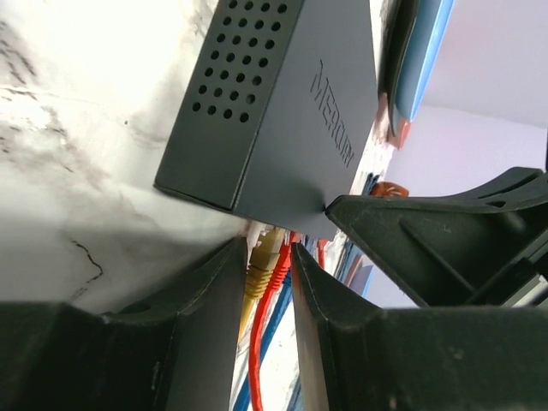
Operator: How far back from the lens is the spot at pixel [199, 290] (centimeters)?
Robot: I'd estimate 8.8 cm.
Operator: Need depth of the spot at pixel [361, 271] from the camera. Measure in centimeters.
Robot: The spot at pixel [361, 271] sits about 59.9 cm away.
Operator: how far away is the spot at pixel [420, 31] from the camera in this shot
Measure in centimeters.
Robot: About 29.8 cm from the camera.
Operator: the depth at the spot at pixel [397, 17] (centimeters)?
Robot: Roughly 30.4 cm from the viewpoint.
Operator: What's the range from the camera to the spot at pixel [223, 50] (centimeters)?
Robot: The camera is 8.9 cm from the spot at pixel [223, 50].
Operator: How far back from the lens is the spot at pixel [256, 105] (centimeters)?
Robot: Close to 8.4 cm.
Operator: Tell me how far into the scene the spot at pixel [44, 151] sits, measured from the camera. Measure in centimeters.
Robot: 6.2 cm or so.
